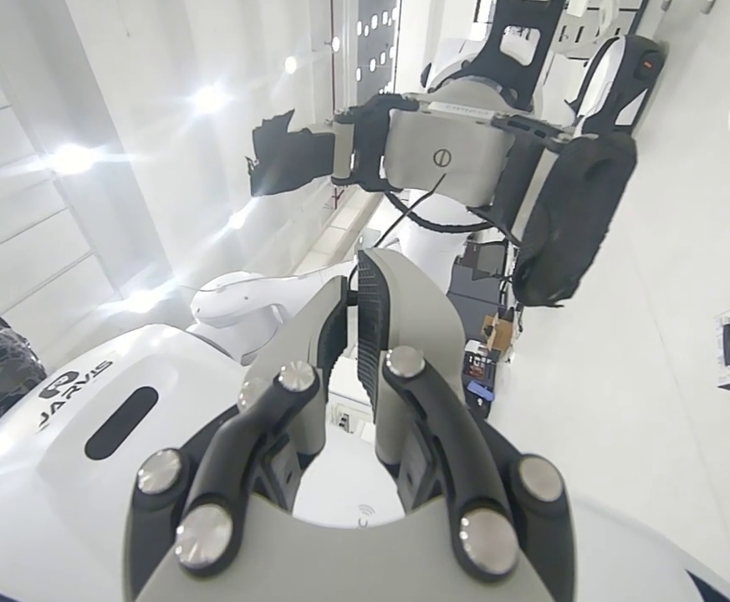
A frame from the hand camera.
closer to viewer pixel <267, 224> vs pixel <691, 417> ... Pixel <691, 417>
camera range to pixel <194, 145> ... 4.8 m
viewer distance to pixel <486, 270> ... 4.1 m
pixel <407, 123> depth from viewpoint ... 0.2 m
